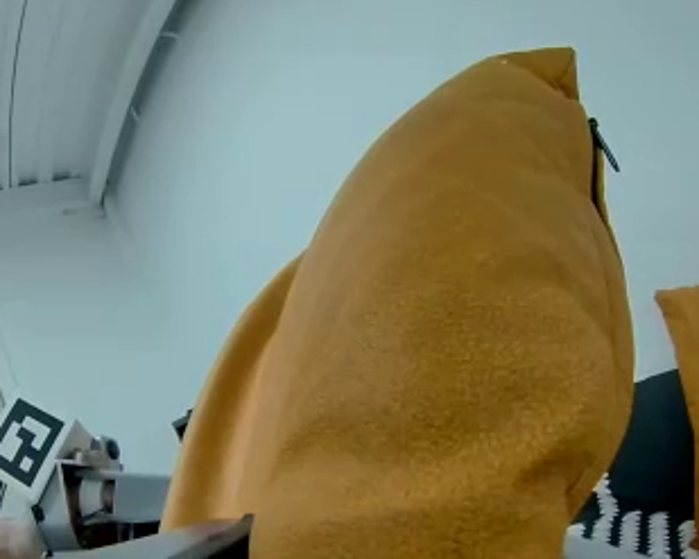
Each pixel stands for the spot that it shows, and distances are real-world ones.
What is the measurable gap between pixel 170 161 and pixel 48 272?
1091mm

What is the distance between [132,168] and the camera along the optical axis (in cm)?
197.8

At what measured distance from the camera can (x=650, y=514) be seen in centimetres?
48.4

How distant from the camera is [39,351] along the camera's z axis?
1.552 meters

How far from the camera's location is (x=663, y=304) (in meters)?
0.568

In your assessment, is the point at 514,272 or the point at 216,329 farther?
the point at 216,329

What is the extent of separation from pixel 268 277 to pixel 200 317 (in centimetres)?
64.3

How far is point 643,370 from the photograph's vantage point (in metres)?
0.624

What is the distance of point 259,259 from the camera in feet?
4.550

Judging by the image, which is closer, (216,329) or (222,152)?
(222,152)

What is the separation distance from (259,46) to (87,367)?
188.5 cm

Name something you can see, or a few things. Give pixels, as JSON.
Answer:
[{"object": "orange cloth", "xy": [421, 474]}]

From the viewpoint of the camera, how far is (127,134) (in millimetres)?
1954

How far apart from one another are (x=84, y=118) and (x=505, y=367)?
8.402 feet

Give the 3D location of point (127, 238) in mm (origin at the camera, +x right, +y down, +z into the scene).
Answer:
(-1518, -330, 2171)

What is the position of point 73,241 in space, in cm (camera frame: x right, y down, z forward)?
(-184.7, -33.6, 199.6)

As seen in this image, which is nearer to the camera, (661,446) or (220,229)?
(661,446)

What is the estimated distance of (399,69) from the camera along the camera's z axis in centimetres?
92.3
